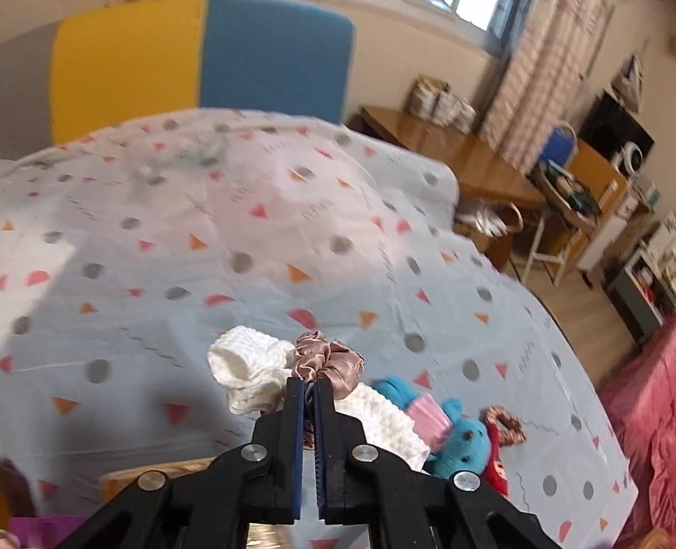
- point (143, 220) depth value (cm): 46.7
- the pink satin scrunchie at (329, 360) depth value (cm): 13.4
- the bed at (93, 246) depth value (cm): 39.3
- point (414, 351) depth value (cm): 41.4
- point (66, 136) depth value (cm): 53.9
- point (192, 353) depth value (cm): 32.5
